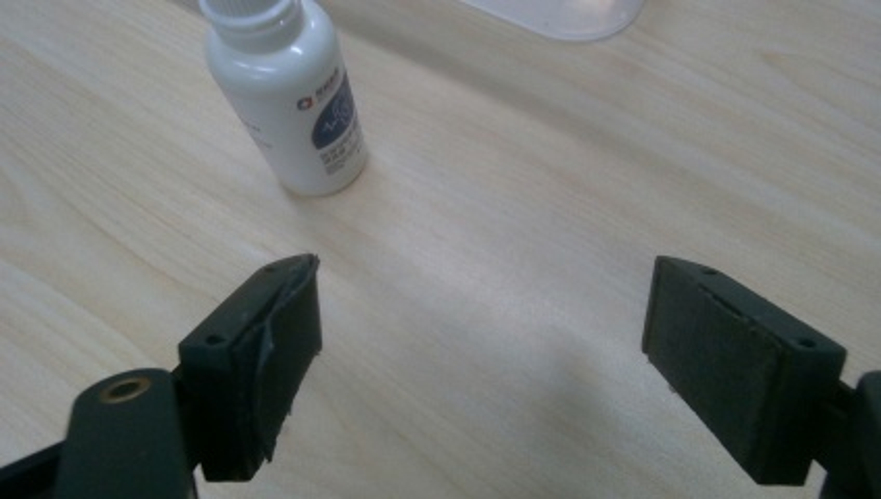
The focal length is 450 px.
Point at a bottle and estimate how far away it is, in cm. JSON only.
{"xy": [296, 98], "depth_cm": 10.2}
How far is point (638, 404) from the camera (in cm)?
12.0
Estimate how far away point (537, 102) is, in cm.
15.8
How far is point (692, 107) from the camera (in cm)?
15.7
